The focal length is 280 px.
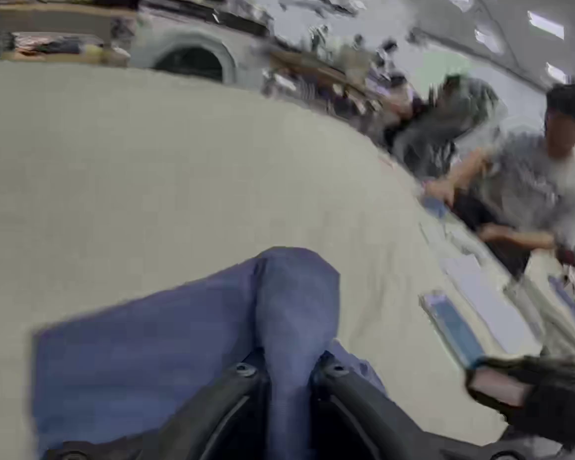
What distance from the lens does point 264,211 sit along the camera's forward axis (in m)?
0.395

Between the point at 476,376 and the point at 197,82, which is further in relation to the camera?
the point at 197,82

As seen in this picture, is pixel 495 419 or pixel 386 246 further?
pixel 386 246

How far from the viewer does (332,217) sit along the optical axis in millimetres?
462

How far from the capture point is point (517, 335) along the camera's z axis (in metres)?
0.417

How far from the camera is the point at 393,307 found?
0.342m

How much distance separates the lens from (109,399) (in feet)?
0.451

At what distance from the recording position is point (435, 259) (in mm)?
505

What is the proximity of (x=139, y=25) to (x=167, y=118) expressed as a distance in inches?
30.30

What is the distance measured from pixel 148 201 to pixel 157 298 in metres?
0.150

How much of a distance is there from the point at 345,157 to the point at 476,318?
54.2 centimetres

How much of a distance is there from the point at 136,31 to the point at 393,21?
6419 mm

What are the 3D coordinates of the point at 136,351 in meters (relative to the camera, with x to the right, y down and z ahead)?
(-0.107, 0.086, 0.170)

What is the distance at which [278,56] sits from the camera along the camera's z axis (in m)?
1.208

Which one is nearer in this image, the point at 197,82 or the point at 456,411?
the point at 456,411

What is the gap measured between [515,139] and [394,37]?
620.9 cm

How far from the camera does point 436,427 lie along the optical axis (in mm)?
220

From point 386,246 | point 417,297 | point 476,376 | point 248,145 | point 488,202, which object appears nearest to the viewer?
point 476,376

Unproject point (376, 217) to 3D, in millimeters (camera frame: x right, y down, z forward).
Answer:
(174, -25, 534)

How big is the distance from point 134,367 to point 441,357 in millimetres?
339

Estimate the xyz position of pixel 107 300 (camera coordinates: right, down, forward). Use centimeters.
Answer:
(-14.8, 5.9, 19.9)

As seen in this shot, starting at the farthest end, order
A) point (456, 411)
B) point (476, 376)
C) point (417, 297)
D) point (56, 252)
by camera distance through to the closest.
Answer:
point (417, 297)
point (456, 411)
point (56, 252)
point (476, 376)

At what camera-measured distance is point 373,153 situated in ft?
3.224
